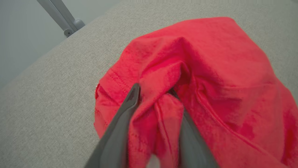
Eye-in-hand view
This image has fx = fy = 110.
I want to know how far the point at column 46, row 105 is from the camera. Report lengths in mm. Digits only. 161
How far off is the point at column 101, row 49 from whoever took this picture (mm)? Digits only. 194
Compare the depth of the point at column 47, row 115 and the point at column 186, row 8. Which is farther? point at column 186, row 8
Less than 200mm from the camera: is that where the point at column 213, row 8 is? no
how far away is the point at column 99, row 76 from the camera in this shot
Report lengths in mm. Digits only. 173
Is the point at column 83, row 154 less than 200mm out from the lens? yes
